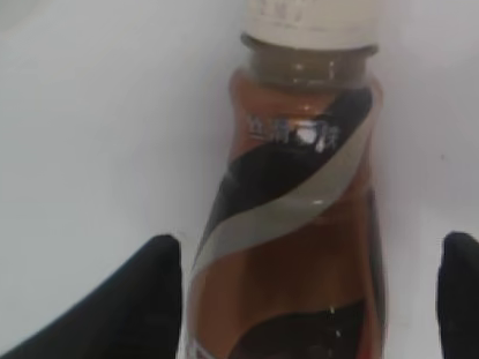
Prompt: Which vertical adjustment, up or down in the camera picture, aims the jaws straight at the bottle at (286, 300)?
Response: Down

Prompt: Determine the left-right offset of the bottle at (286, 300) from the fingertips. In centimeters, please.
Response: Left: 0.5 cm

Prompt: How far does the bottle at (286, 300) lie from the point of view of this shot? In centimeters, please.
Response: 13.5 cm

